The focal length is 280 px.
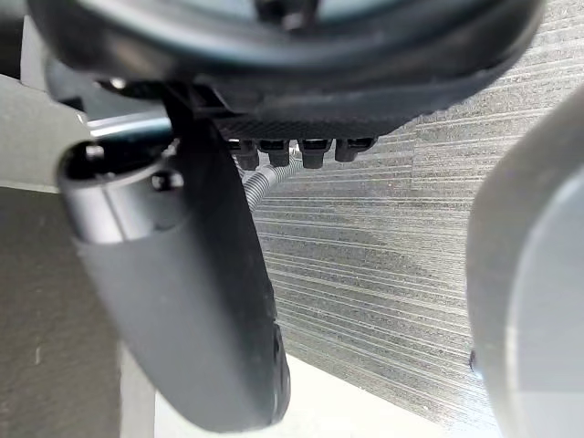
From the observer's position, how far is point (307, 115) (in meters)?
0.07

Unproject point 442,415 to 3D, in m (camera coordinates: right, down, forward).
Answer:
(0.323, 0.419, 0.601)

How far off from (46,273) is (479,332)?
0.23m

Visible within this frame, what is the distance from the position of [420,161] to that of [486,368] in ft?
1.89

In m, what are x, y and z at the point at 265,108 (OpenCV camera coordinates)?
(-0.007, -0.026, 0.062)

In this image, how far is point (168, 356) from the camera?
0.06m

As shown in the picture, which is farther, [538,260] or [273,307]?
[538,260]

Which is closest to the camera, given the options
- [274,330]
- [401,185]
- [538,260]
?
[274,330]

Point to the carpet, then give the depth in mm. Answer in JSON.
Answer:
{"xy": [364, 246], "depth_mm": 707}

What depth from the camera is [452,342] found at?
59.1cm

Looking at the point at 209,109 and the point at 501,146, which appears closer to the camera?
the point at 209,109

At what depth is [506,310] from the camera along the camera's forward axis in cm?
12.5

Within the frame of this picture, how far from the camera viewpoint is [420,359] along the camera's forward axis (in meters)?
0.63

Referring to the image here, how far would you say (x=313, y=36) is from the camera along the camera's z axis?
0.04 metres

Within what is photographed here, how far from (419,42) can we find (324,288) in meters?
0.76

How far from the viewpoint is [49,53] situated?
48 millimetres

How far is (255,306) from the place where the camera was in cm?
7.0

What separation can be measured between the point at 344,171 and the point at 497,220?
608mm
